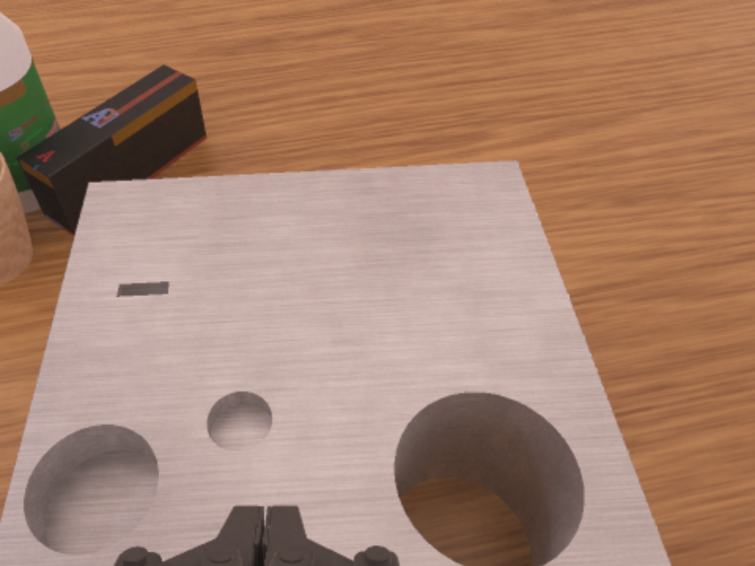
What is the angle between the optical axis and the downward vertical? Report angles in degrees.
About 39°

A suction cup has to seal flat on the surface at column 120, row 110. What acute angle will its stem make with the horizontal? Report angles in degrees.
About 90°

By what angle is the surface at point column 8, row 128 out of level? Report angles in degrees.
About 90°

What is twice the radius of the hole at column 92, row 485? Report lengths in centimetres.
About 3.9 cm

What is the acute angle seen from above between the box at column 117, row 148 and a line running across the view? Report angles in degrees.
About 56°

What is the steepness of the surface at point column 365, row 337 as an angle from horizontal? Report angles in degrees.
About 0°

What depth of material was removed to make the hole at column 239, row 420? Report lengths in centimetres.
About 0.8 cm

